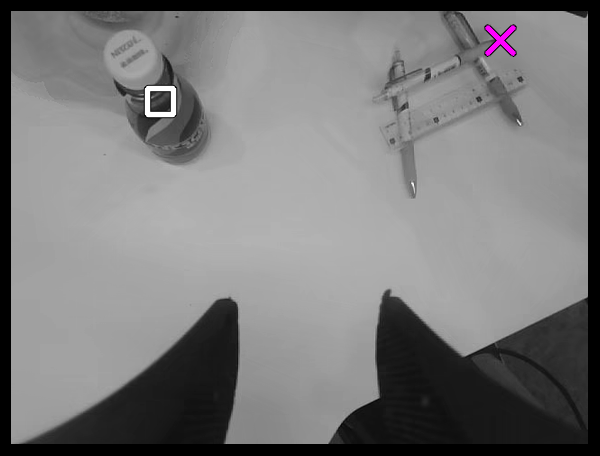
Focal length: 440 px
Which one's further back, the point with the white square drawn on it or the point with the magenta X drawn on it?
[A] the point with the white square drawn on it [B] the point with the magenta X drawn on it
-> [B] the point with the magenta X drawn on it
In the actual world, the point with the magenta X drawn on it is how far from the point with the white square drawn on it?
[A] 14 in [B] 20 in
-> [A] 14 in
